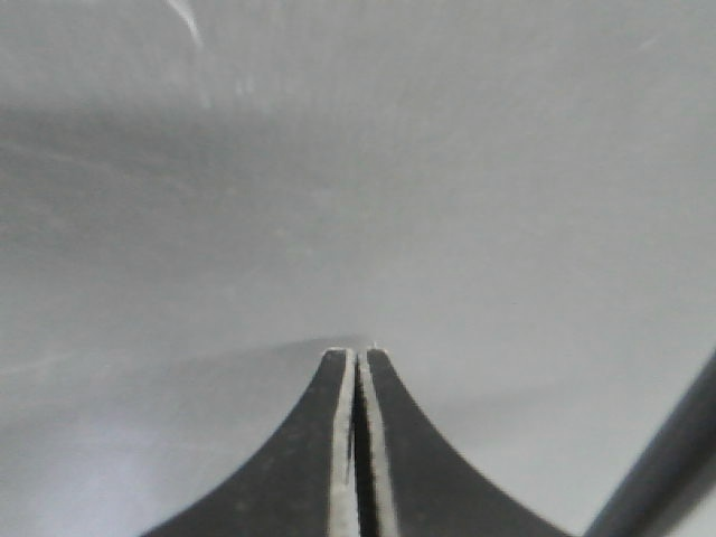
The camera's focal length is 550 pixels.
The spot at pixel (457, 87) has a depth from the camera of eleven centimetres.
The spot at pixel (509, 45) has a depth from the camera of ten centimetres.
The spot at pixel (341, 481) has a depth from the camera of seven centimetres.
